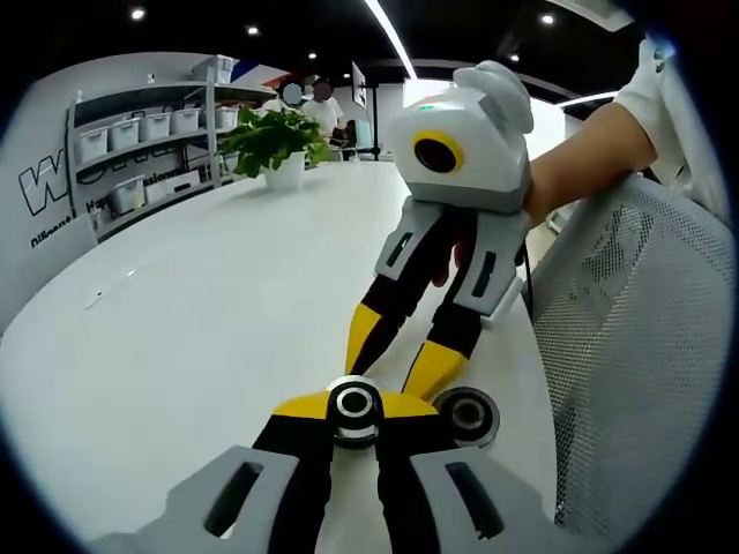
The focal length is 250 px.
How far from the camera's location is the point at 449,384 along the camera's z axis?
0.490ft

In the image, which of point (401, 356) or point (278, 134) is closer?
point (401, 356)

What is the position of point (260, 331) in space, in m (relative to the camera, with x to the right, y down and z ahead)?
(-0.090, 0.043, 0.193)

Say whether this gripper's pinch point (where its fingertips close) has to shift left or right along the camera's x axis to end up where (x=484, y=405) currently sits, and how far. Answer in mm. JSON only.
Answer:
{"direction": "right", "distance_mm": 64}

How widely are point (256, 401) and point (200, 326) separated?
11.0 centimetres

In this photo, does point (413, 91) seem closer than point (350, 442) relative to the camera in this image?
No

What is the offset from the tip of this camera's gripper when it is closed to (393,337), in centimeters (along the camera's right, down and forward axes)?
(1.6, -2.0, 4.7)

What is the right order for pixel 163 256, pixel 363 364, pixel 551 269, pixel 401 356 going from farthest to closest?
pixel 163 256, pixel 551 269, pixel 401 356, pixel 363 364

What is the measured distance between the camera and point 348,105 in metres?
4.593

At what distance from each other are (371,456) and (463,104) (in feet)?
0.608

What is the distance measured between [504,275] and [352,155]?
2.011m

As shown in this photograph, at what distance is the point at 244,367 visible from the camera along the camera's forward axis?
0.522ft

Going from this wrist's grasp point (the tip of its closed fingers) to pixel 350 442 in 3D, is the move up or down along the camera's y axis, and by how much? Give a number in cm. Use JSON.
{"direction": "down", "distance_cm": 2.9}

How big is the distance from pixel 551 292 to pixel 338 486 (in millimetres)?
262

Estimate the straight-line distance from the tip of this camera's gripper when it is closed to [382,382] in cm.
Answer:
4.0

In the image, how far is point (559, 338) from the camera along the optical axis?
17.2cm

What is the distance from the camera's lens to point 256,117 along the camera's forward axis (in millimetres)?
618

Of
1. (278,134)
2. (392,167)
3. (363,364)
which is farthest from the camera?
(392,167)

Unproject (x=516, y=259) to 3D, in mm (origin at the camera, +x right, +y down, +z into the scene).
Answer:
(87, -13, 121)

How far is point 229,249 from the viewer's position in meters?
0.343

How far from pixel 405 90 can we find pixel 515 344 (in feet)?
19.954

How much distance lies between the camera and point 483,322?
11.3cm

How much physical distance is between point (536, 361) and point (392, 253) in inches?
5.90

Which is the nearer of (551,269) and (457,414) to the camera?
(457,414)

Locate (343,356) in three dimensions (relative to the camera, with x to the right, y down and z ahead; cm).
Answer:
(-1.6, 5.5, 17.4)

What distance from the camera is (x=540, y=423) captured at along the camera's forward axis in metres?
0.111

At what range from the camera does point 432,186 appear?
133mm
